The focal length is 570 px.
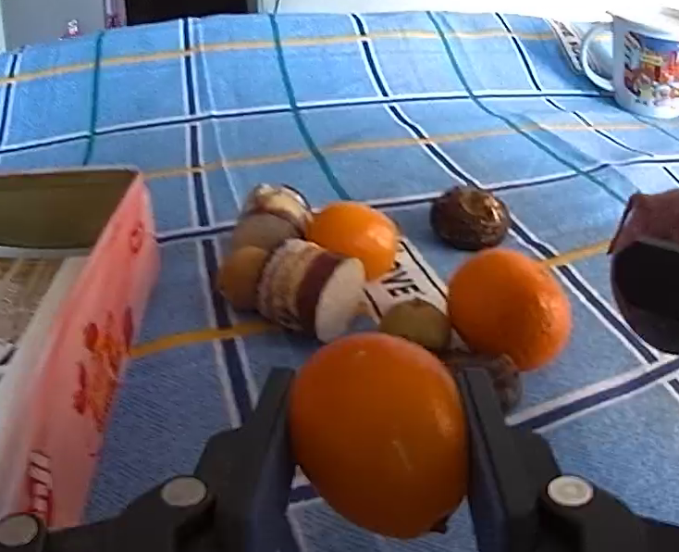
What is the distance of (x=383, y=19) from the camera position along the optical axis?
48.8 cm

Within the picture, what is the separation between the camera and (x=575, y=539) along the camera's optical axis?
0.223 feet

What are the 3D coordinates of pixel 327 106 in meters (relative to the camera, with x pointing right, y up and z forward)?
(-0.010, 0.131, 0.429)

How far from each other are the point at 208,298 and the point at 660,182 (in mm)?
292

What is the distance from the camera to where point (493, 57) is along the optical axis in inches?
19.33

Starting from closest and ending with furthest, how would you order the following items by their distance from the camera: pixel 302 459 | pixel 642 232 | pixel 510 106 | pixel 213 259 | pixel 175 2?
pixel 302 459, pixel 642 232, pixel 213 259, pixel 510 106, pixel 175 2

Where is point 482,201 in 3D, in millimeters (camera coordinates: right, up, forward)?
(69, 36, 266)

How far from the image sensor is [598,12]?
108.5 centimetres

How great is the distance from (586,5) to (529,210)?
1.082 meters

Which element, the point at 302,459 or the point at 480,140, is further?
the point at 480,140

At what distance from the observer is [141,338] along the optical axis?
0.217 meters

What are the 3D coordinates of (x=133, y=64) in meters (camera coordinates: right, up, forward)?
(-0.171, 0.170, 0.420)

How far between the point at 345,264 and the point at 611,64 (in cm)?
43.8

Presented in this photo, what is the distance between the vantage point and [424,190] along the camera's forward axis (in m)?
0.322

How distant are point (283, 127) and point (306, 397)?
32.5 centimetres

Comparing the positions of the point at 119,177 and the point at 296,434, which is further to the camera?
the point at 119,177

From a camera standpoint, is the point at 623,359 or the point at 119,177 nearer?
the point at 623,359

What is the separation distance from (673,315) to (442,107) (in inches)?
13.67

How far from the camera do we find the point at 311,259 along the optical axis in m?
0.207

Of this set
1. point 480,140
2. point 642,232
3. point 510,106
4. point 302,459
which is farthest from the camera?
point 510,106

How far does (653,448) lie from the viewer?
0.167 m

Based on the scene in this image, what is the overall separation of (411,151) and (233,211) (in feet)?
0.443

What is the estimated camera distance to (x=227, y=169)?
1.108 ft
